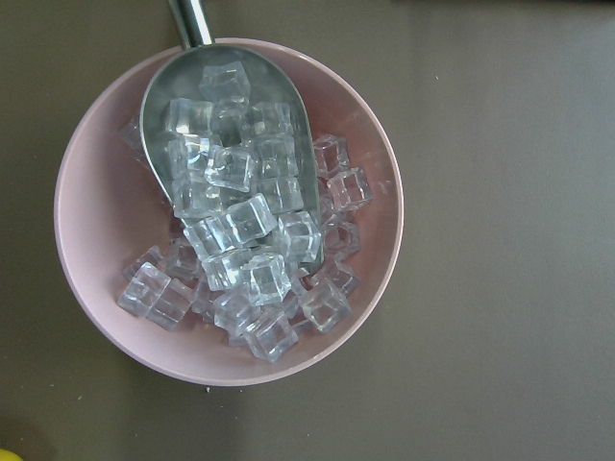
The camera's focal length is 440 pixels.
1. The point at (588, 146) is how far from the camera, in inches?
14.0 in.
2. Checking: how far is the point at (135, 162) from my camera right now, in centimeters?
30.5 cm.
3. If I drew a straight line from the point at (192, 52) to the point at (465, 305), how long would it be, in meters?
0.265 m.
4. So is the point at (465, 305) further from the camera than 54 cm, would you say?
No.
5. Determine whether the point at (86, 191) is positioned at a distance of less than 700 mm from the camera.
Yes.
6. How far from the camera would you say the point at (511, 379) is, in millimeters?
344 mm.
